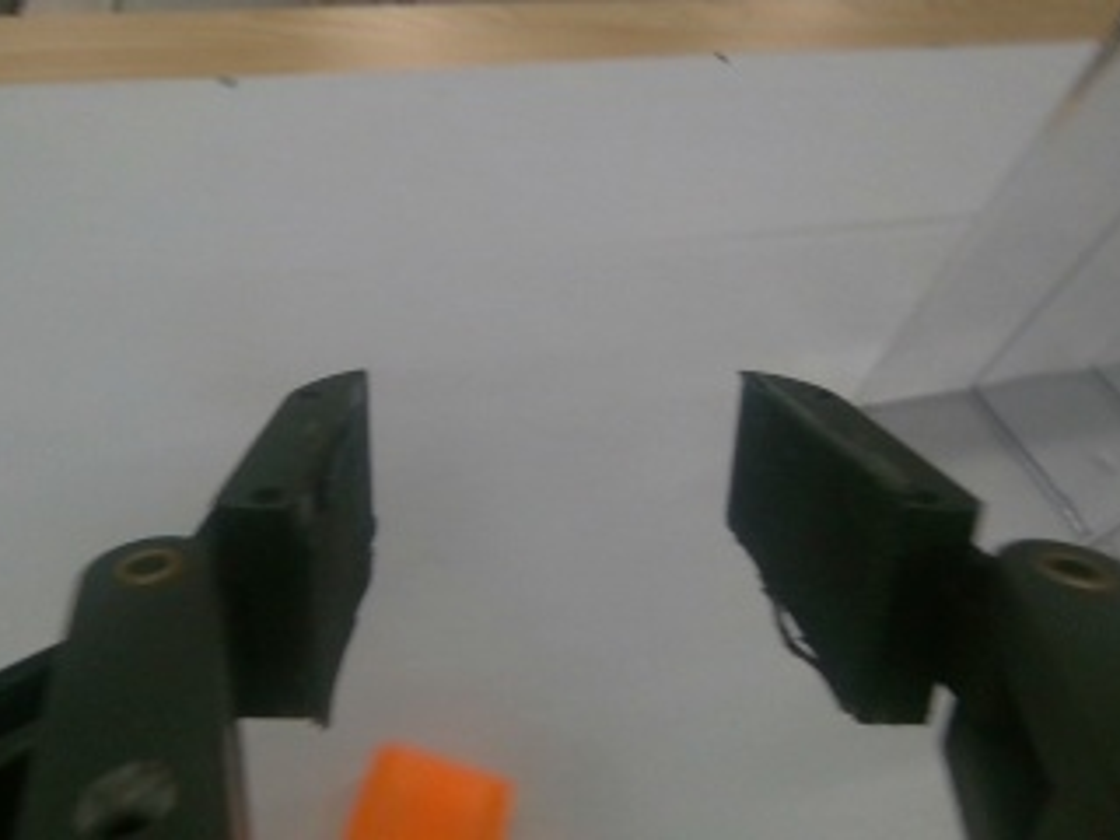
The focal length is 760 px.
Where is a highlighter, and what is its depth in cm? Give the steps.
Pixel: (435, 792)
Edges: (358, 792), (512, 792)
Apparent size = 512 - 358 = 154 px
Real size ≈ 2.5 cm
Distance = focal length * real size / apparent size = 760 * 2.5 / 154 = 12.3 cm
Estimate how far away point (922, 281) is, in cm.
23.7
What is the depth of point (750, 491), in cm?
9.9
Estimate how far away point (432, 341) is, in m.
0.205
